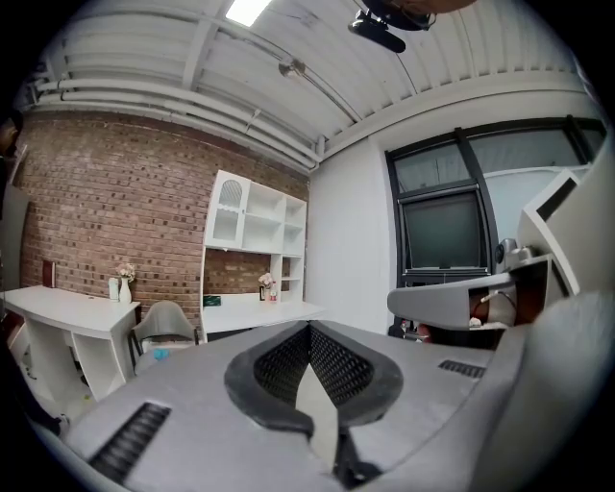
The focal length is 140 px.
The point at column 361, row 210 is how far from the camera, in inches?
61
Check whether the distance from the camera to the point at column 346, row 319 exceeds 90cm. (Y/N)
Y
